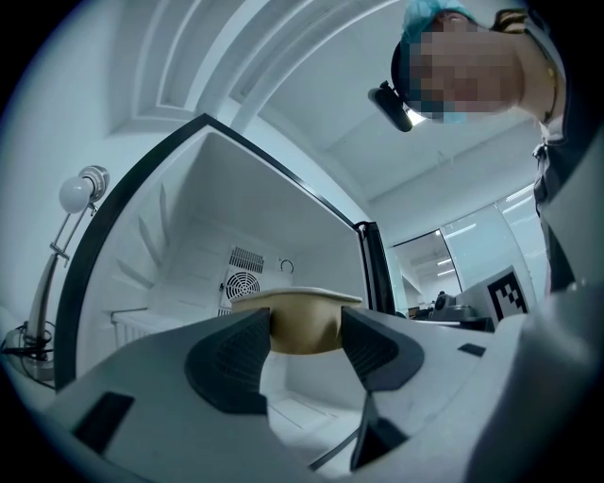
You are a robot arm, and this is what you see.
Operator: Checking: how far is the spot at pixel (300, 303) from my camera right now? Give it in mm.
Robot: 92mm
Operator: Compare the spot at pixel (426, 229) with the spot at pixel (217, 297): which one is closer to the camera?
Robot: The spot at pixel (217, 297)
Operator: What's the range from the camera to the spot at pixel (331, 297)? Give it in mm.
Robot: 98mm
